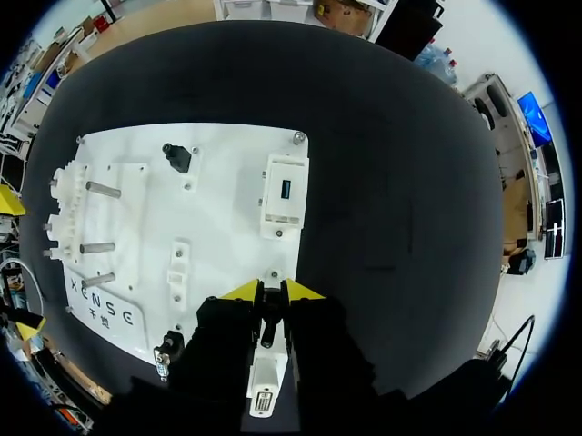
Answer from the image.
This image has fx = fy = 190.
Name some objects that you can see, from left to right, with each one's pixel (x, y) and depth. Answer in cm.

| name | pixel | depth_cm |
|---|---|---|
| white plastic bracket | [178, 273] | 13.5 |
| black plastic connector | [179, 158] | 11.3 |
| white plastic bracket | [189, 181] | 14.2 |
| white assembly board | [202, 211] | 14.2 |
| white rectangular socket | [283, 205] | 12.6 |
| metal peg | [299, 137] | 14.6 |

